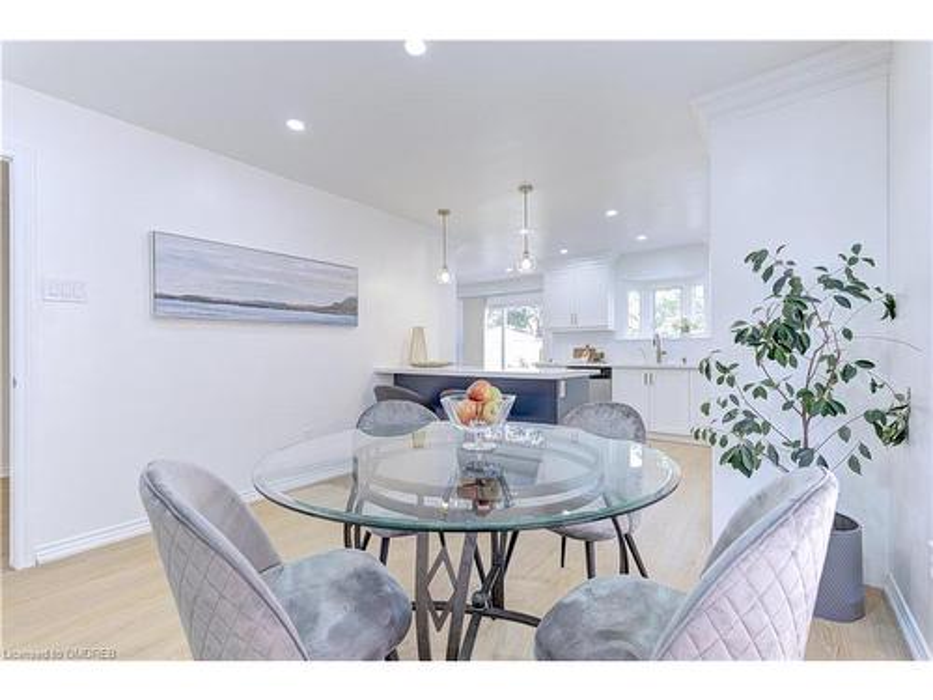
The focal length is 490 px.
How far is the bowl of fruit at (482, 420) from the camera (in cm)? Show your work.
Endpoints: (440, 400), (514, 400)
Actual span ≈ 26.7 cm
Apparent span = 514 − 440 = 74 px
Distance from the camera = focal length × actual span ÷ apparent span = 490 × 26.7 ÷ 74 = 176.8 cm
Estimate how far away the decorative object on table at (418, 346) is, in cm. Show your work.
Endpoints: (417, 326), (417, 366)
Actual span ≈ 38.1 cm
Apparent span = 366 − 326 = 40 px
Distance from the camera = focal length × actual span ÷ apparent span = 490 × 38.1 ÷ 40 = 466.7 cm
